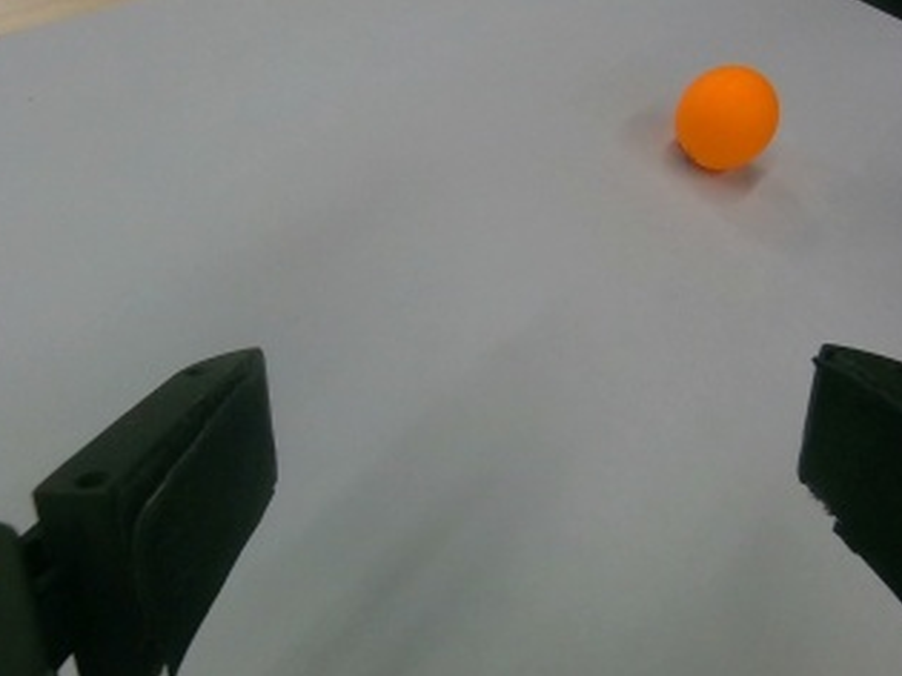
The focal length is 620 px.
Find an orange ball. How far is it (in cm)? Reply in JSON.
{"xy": [725, 118], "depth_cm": 23.6}
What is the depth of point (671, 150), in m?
0.269
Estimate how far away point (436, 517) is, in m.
0.167
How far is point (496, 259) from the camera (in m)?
0.222
